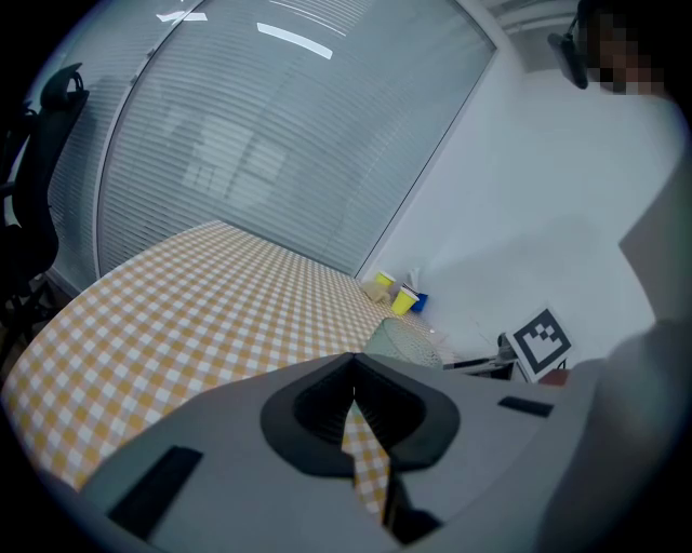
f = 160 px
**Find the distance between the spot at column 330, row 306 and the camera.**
Around 0.337 m

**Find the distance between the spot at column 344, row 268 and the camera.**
Around 0.616 m

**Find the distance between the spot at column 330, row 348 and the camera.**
Around 0.227 m

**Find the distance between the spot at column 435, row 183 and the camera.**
Around 0.525 m

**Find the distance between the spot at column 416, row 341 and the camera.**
Around 0.176 m

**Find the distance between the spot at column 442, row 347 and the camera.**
Around 0.478 m

